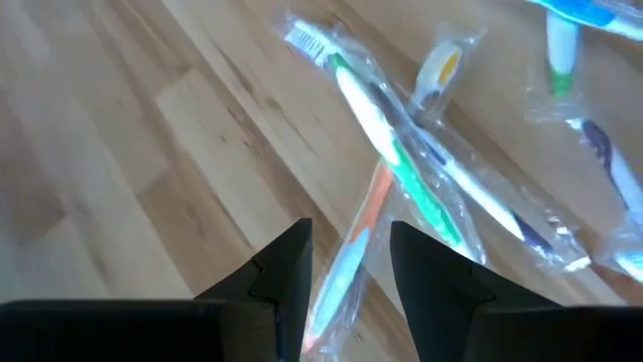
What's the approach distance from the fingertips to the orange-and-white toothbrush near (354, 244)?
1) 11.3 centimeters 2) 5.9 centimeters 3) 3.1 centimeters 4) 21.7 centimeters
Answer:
2) 5.9 centimeters
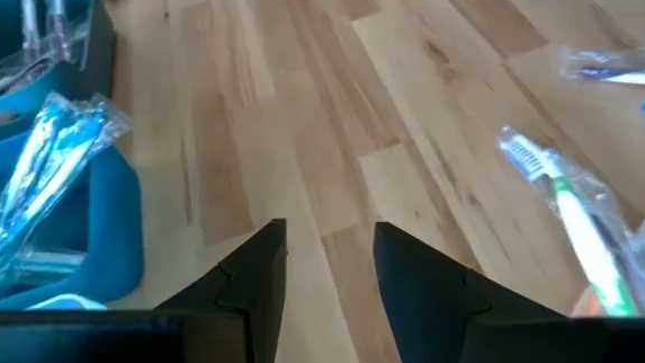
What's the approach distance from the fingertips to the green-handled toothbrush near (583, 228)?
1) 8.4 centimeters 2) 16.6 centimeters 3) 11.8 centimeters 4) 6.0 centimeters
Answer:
1) 8.4 centimeters
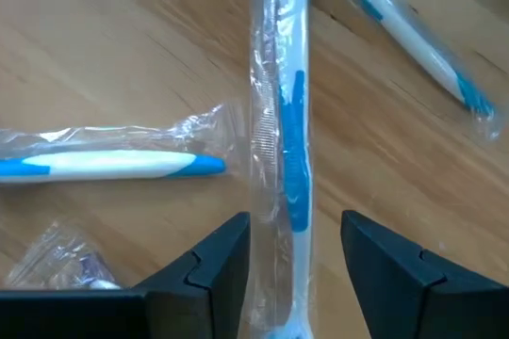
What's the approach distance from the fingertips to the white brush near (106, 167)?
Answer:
0.6 centimeters
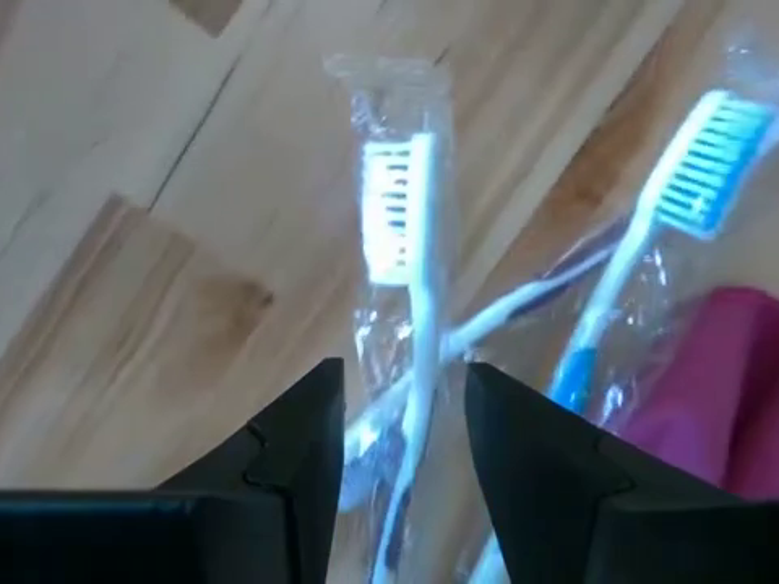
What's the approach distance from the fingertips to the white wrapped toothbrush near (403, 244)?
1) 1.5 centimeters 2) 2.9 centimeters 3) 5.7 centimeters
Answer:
2) 2.9 centimeters
